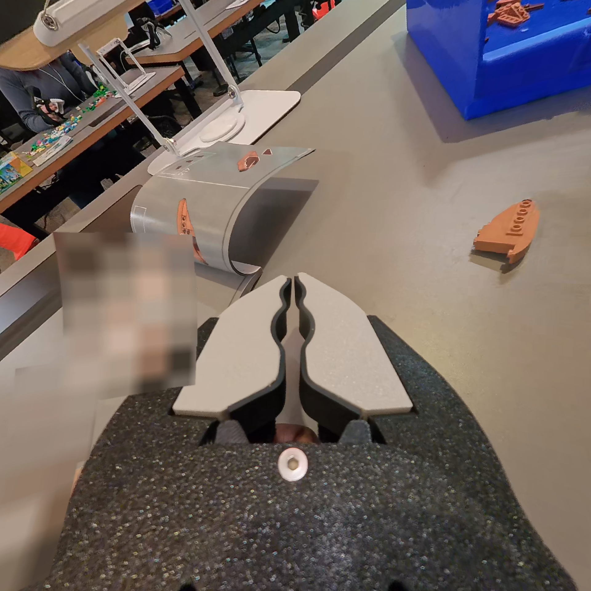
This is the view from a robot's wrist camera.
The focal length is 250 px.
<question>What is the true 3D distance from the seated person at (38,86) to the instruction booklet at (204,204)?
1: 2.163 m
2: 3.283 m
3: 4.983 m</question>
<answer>1</answer>
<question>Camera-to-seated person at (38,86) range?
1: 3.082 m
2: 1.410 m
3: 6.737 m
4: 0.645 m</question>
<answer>2</answer>
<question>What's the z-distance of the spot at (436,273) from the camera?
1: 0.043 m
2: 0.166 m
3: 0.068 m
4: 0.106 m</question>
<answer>2</answer>
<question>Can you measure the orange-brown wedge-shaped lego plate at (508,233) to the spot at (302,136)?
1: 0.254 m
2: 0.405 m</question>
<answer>1</answer>
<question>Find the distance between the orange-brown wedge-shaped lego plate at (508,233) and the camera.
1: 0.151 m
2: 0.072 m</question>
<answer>1</answer>
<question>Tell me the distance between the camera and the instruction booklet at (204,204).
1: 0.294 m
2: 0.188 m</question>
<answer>2</answer>
